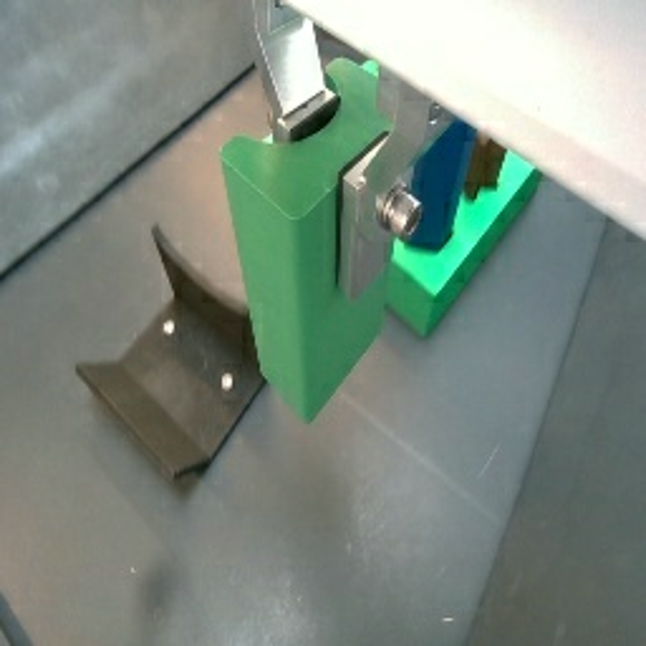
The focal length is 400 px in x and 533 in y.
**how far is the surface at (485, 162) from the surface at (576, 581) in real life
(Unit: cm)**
They're about 26.4 cm apart.

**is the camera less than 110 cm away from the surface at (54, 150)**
yes

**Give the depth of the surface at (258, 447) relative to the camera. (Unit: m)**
I'd say 0.325 m.

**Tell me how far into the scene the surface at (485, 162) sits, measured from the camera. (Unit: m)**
Somewhere near 0.365 m.

